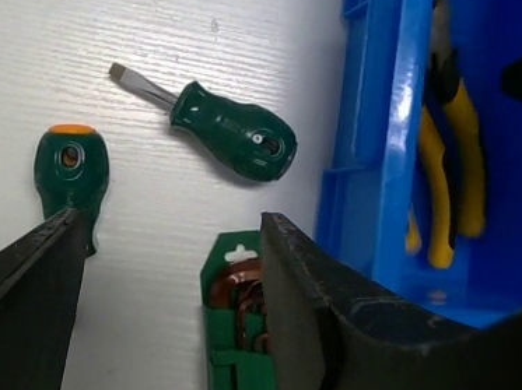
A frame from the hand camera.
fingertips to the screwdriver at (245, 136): 11 centimetres
